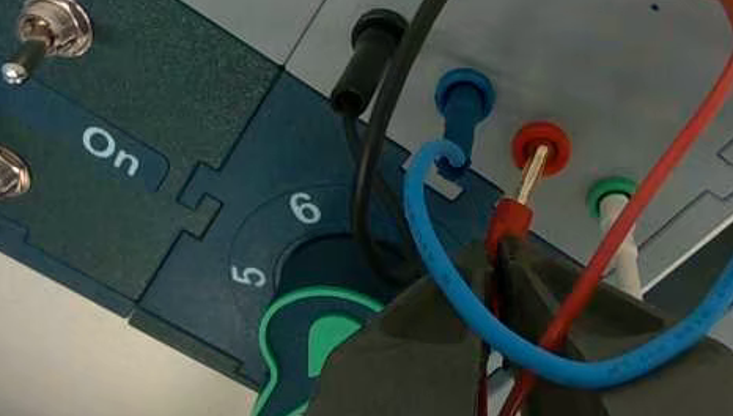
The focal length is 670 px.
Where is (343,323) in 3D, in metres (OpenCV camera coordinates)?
(-0.005, 0.029, 0.174)

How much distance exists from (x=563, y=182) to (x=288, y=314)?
7.7 cm

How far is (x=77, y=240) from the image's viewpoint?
20.7 centimetres

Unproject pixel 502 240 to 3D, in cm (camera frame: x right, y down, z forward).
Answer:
(2.7, 0.6, 13.1)

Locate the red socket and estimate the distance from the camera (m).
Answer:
(543, 147), 0.152 m

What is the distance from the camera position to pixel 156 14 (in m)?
0.16

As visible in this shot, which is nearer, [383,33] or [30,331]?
[383,33]

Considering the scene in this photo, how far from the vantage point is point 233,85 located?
0.17 metres

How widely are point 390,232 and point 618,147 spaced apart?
6.3 centimetres

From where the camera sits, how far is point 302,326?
17.9 centimetres

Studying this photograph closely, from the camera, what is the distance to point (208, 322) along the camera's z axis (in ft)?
0.71

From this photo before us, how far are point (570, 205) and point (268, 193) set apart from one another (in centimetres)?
7.8

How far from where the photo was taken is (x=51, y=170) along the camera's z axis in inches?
7.60

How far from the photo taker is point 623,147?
0.494 feet

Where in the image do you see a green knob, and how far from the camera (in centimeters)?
[302, 339], 18.1 centimeters

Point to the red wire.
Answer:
(674, 159)

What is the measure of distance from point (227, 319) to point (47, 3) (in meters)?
0.10

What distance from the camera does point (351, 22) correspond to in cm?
14.8

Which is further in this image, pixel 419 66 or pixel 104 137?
pixel 104 137

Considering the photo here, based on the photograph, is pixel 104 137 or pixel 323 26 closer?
pixel 323 26
